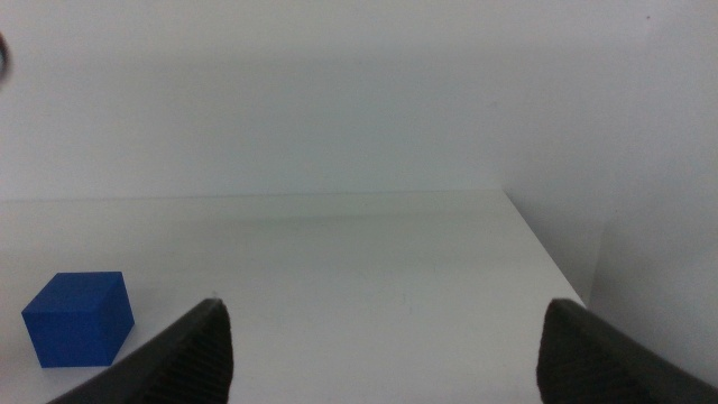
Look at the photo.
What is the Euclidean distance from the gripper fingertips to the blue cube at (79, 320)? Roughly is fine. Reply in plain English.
Distance from the fingertips to the blue cube at (79, 320): 31 cm.
